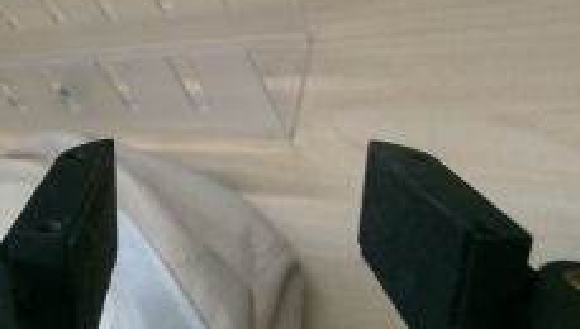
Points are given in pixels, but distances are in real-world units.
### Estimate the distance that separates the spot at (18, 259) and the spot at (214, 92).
0.19 meters.

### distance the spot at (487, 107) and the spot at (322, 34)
0.09 meters.

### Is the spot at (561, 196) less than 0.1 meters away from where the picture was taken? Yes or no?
No.

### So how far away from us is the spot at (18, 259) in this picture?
0.07 meters.

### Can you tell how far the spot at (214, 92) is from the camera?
0.25 meters.

